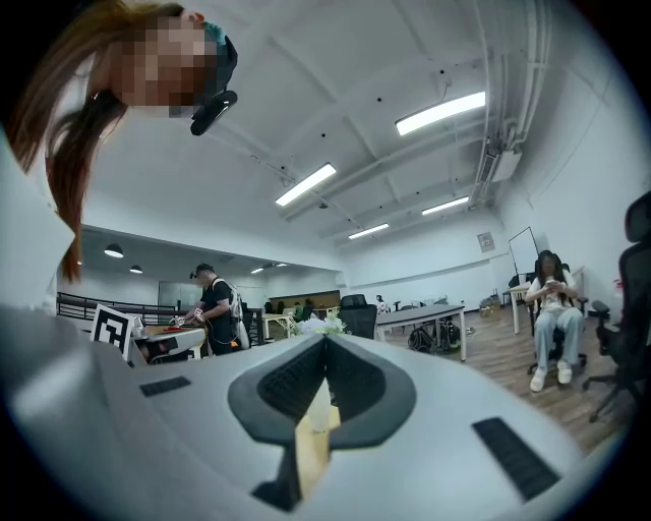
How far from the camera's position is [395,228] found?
461.1cm

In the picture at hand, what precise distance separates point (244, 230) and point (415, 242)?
4881mm

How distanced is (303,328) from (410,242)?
5100 mm

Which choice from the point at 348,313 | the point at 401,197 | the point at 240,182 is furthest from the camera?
the point at 401,197

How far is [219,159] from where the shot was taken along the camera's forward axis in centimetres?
212.6

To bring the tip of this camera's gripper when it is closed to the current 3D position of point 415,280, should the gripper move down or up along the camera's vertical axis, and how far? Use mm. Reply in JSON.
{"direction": "down", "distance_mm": 646}

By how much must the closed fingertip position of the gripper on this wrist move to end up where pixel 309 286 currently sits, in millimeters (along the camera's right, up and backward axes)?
(-634, -1069, -5918)

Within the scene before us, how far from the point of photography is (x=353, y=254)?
5755mm

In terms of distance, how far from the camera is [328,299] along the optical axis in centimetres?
583.5

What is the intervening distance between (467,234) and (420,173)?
2.511m

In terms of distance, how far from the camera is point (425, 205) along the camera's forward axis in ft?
12.021

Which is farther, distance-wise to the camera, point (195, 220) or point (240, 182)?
point (240, 182)

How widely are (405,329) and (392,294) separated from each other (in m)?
1.408

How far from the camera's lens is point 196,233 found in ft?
7.732

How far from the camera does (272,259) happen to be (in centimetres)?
358.1

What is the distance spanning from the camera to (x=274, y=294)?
240.25 inches

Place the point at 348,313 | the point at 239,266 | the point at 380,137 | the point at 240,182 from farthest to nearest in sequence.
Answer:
the point at 239,266 → the point at 240,182 → the point at 380,137 → the point at 348,313

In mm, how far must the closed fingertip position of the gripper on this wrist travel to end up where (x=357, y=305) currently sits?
1735

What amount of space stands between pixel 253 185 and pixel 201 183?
1145 mm

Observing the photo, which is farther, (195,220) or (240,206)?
(240,206)

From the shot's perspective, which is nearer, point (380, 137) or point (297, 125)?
point (297, 125)

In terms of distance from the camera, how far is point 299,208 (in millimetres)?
3719

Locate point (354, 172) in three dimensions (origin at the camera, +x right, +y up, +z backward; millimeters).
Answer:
(565, 1692, -2751)

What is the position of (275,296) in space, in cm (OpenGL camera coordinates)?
(-209.8, -158.7, -606.7)

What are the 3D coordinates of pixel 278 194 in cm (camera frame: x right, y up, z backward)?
(-111.2, 148.8, -334.1)

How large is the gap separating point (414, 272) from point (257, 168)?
5002mm

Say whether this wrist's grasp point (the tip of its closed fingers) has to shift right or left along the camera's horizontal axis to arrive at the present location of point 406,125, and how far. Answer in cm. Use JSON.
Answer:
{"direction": "right", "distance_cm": 89.9}
